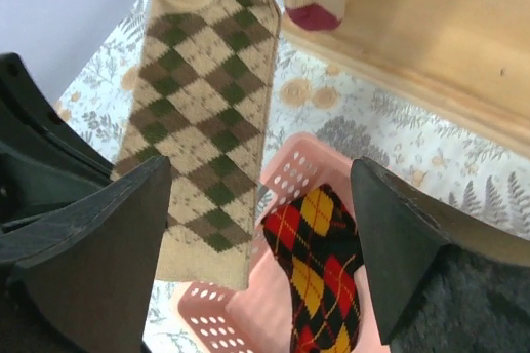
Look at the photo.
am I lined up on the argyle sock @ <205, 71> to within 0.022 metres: no
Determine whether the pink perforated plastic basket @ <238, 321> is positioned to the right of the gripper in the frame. no
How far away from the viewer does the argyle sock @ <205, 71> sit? 0.237 metres
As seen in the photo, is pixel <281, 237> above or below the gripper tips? below
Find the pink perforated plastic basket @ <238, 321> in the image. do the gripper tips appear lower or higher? higher
